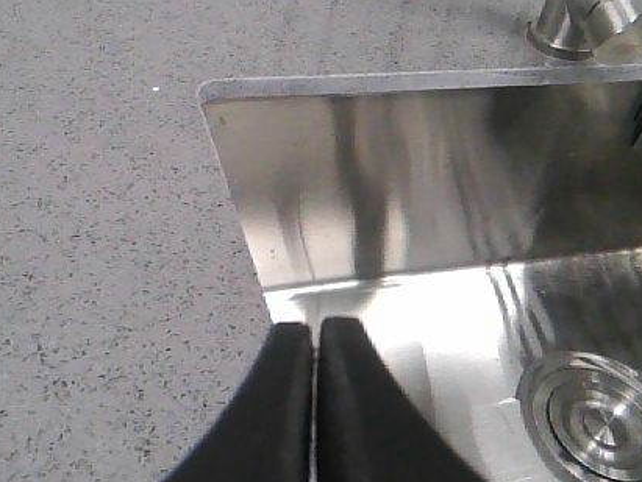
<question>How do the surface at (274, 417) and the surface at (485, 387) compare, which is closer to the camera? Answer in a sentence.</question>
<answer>The surface at (274, 417) is nearer the lens.</answer>
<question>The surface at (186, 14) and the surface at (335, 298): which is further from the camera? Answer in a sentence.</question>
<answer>The surface at (335, 298) is further.</answer>
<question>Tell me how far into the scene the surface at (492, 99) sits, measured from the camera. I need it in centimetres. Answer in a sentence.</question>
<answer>It's roughly 57.2 cm from the lens.</answer>
